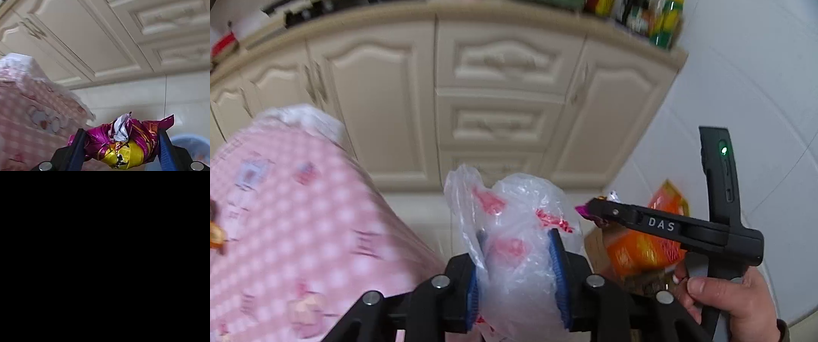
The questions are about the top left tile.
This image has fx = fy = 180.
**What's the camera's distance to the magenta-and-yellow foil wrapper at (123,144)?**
10.6 centimetres

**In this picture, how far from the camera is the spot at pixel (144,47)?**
75.2 centimetres

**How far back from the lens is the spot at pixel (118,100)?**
106.2 centimetres

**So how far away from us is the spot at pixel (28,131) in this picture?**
28.1 centimetres

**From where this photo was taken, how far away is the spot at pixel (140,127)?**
11.4 centimetres

